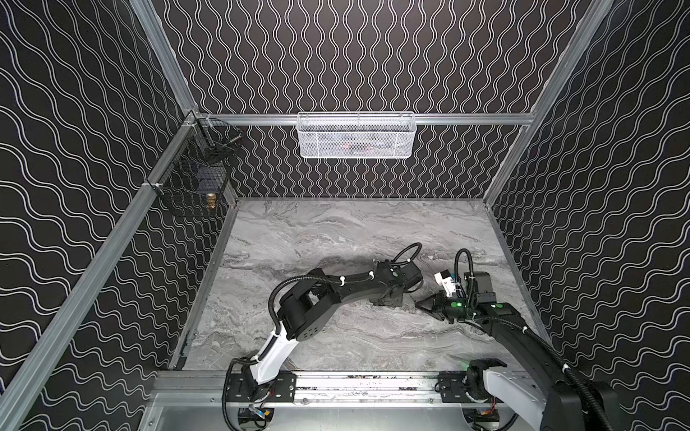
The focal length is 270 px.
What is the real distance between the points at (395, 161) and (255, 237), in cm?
65.6
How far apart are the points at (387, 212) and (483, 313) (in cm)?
63.3
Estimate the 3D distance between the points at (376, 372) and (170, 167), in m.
0.845
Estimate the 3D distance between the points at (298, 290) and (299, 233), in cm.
56.7
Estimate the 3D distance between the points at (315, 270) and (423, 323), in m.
0.498
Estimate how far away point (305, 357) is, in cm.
81.5
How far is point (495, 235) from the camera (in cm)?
110.1
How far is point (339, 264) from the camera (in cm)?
101.6
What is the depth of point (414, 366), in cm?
79.7
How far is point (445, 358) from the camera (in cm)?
81.4
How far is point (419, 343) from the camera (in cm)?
83.9
